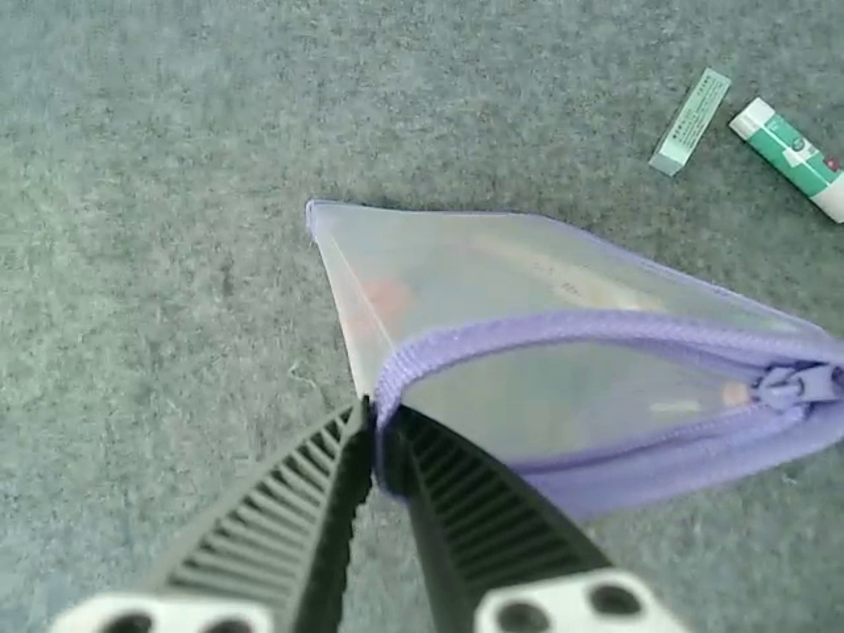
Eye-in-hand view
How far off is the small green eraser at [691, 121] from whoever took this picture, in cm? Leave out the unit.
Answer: 33.3
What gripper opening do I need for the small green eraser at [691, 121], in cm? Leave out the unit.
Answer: 1.8
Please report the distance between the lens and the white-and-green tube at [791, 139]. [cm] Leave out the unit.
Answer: 32.8
